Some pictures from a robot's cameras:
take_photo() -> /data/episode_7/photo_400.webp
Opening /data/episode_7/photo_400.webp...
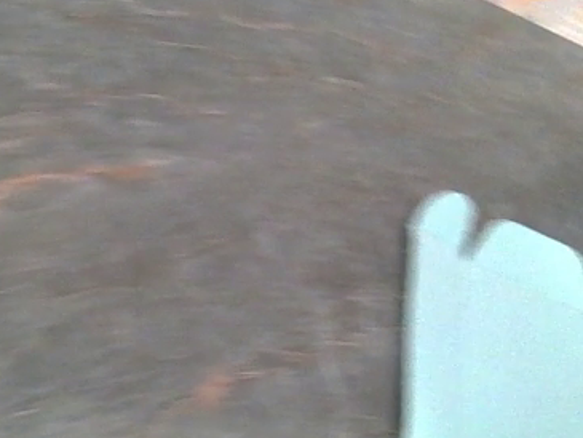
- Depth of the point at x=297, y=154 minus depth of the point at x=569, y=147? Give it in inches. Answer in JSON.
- {"answer_in": -6.9}
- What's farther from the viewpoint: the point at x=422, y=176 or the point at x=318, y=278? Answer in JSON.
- {"answer": "point at x=422, y=176"}
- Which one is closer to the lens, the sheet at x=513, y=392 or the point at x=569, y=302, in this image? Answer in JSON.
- {"answer": "sheet at x=513, y=392"}
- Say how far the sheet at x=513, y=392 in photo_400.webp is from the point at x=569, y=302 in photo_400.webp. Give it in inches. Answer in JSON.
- {"answer_in": 3.8}
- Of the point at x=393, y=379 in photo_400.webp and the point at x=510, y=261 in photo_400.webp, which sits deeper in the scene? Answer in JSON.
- {"answer": "point at x=510, y=261 in photo_400.webp"}
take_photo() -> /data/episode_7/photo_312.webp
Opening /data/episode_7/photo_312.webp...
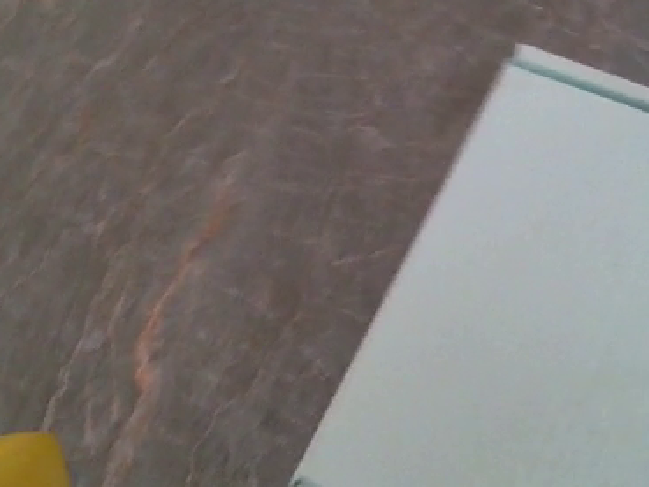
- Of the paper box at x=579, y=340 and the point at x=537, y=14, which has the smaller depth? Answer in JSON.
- {"answer": "paper box at x=579, y=340"}
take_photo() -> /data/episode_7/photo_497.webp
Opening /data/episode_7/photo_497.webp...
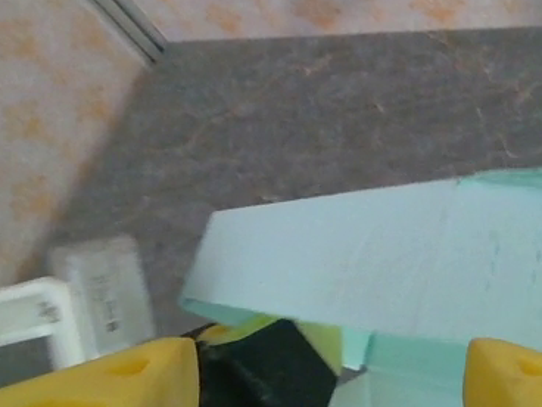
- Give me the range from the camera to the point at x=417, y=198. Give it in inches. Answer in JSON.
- {"answer_in": 6.1}
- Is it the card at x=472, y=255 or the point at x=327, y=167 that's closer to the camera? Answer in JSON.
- {"answer": "card at x=472, y=255"}
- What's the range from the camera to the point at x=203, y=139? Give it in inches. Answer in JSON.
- {"answer_in": 26.5}
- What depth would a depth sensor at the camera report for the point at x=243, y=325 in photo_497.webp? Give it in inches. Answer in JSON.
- {"answer_in": 9.5}
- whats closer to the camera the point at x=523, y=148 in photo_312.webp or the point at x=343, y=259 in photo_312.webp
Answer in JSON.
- {"answer": "point at x=523, y=148 in photo_312.webp"}
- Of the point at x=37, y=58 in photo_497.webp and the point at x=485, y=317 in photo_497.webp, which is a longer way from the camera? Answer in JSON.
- {"answer": "point at x=37, y=58 in photo_497.webp"}
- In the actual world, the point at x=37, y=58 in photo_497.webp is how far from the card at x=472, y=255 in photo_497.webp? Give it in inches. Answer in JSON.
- {"answer_in": 27.2}
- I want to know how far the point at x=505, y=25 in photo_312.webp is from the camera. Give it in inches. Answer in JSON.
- {"answer_in": 10.3}
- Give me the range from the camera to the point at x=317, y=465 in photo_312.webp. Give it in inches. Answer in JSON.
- {"answer_in": 8.0}
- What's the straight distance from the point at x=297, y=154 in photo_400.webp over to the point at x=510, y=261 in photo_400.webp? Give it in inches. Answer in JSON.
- {"answer_in": 6.1}
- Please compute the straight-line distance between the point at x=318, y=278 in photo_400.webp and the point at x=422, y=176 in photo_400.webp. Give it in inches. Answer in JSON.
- {"answer_in": 4.7}
